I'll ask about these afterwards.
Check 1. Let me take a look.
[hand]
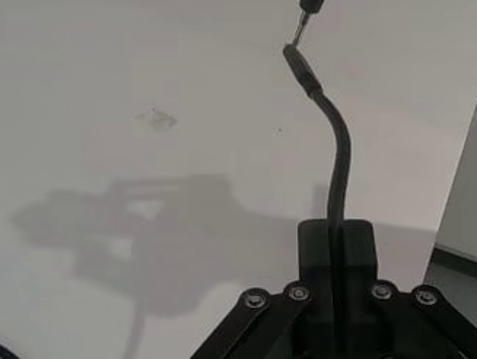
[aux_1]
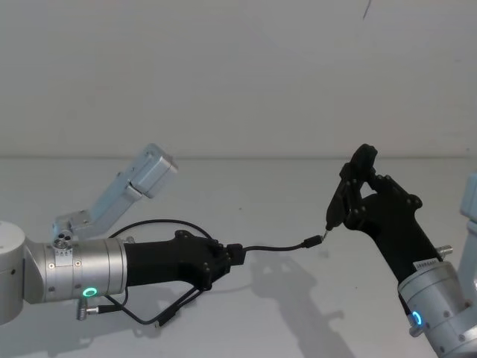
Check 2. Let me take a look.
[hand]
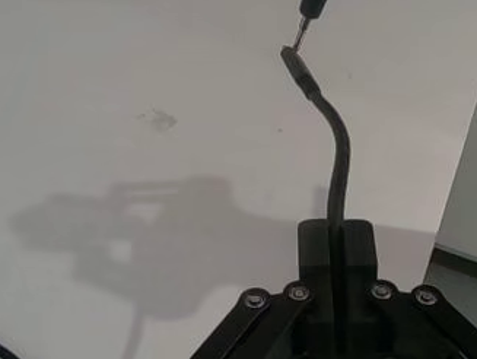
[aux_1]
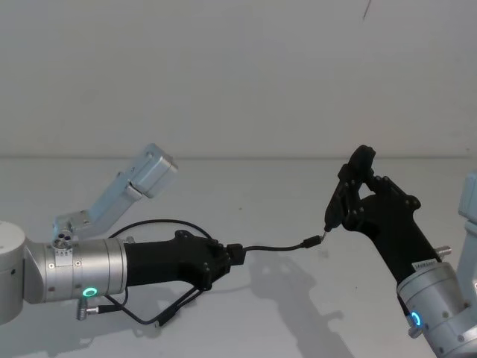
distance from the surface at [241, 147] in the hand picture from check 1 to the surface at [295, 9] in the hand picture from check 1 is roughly 7.6in
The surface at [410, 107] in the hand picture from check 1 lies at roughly 18.0in from the camera.
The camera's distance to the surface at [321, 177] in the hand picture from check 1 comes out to 15.5in.
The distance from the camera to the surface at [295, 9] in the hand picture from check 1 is 21.2in.
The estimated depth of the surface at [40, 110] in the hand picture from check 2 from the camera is 16.5in.
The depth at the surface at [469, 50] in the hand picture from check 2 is 20.5in.
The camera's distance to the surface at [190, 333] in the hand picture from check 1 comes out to 12.3in.
